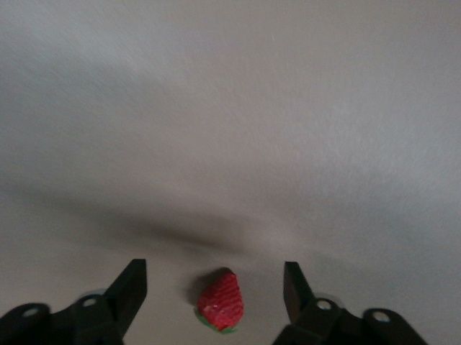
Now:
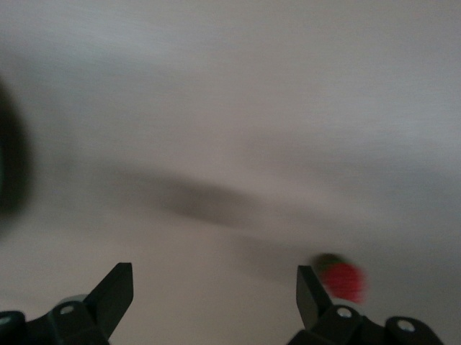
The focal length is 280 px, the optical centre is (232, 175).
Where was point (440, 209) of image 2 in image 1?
[374, 201]
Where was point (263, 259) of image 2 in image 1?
[166, 253]
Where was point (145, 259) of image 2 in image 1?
[14, 247]
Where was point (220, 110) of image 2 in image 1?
[118, 58]
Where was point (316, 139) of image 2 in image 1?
[234, 106]
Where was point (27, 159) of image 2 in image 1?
out of view
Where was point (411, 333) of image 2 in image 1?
on the gripper
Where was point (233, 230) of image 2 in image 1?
[129, 213]
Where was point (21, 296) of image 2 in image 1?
out of view
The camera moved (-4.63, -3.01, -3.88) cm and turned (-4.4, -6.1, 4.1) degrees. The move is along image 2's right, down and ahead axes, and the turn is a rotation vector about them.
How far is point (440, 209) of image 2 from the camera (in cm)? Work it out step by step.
In image 1: (374, 201)
Lens distortion: small
Corrected for the turn = (374, 201) rotated by (4.4, 6.1, -4.1) degrees = (414, 168)
Parallax in y = 168 − 209 = -41 px
Pixels from centre = 168 − 175 = -7 px
Depth = (focal length × move down − pixels from centre × move ahead) ÷ parallax = (280 × (-3.01) − (-7) × (-3.88)) ÷ (-41) = (-842.8 − 27.16) ÷ (-41) = -869.96 ÷ (-41) = 21.2 cm
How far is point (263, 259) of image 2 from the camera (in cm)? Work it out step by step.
In image 1: (166, 253)
Lens distortion: small
Corrected for the turn = (166, 253) rotated by (4.4, 6.1, -4.1) degrees = (202, 232)
Parallax in x = 202 − 263 = -61 px
Pixels from centre = 202 − 232 = -30 px
Depth = (focal length × move right − pixels from centre × move ahead) ÷ parallax = (280 × (-4.63) − (-30) × (-3.88)) ÷ (-61) = (-1296.4 − 116.4) ÷ (-61) = -1412.8 ÷ (-61) = 23.2 cm
